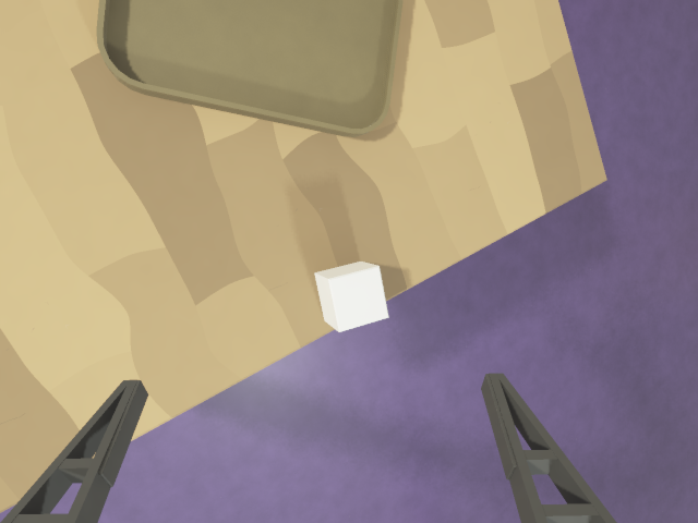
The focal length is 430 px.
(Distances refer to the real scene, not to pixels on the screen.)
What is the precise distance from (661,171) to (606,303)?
514mm

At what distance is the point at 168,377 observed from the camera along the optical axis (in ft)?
0.952

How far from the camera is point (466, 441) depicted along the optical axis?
53.68 inches

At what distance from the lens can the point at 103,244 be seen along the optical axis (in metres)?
0.270

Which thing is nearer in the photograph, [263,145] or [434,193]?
[263,145]

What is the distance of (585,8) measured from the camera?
4.485 feet

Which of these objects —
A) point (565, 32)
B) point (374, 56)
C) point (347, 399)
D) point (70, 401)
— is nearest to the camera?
point (70, 401)

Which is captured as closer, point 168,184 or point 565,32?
point 168,184

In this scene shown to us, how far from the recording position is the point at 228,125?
11.36 inches

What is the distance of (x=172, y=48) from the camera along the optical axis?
27.1cm

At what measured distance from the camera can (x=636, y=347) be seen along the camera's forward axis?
1.579 metres

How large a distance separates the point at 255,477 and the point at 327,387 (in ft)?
0.979

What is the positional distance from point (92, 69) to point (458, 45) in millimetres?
259

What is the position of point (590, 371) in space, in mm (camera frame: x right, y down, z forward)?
(845, 383, 1514)

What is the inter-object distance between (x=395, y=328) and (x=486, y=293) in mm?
323

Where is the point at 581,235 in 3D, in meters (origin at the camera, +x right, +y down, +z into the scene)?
(0.778, -0.086, 1.446)

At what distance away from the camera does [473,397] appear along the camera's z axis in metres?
1.358
